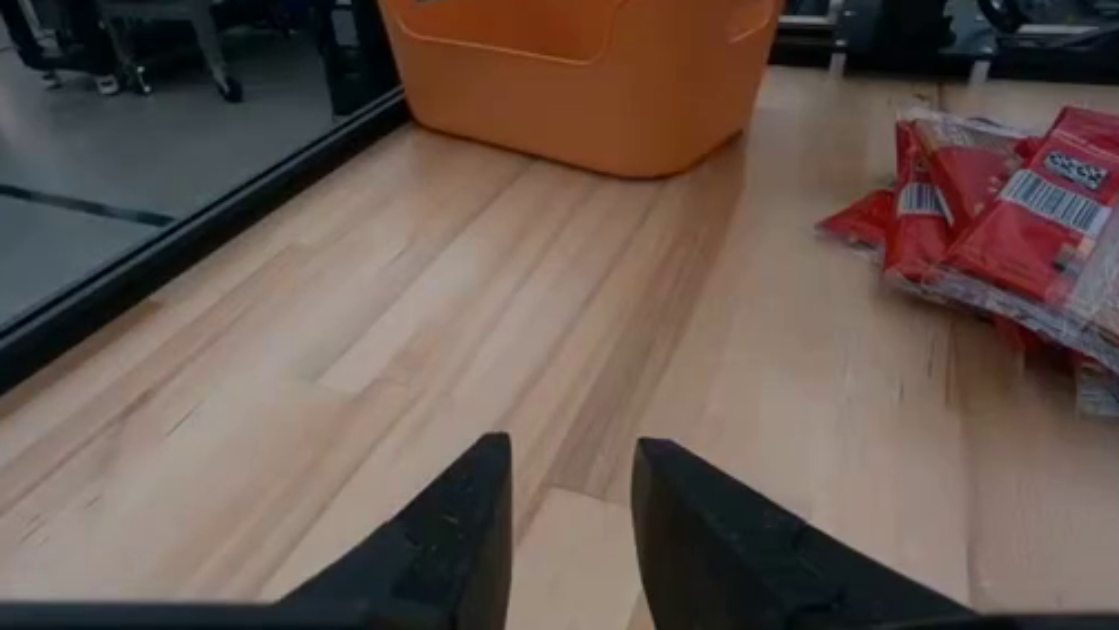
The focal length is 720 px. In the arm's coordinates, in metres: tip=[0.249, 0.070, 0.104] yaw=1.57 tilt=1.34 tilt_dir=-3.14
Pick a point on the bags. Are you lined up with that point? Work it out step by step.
Bags: at (1046, 221)
Going straight down, the gripper lands: below the picture
Gap right in the picture: about 0.209 m
Gap up in the picture: about 0.195 m
Picture right, in the arm's axes = (cos(yaw), sin(yaw)) = (cos(1.57), sin(1.57)) = (0.001, 1.000)
Picture up, in the arm's axes = (-sin(yaw), cos(yaw)) = (-1.000, 0.001)
Move = gap right * picture right + gap up * picture up = 0.209 * (0.001, 1.000) + 0.195 * (-1.000, 0.001) = (-0.195, 0.209) m
Target = tip + move = (0.249, 0.070) + (-0.195, 0.209) = (0.054, 0.279) m
Distance to move = sqrt((-0.195)^2 + 0.209^2) = 0.286 m
Lined up (within 0.02 m)? 0.286 >= 0.02, so no
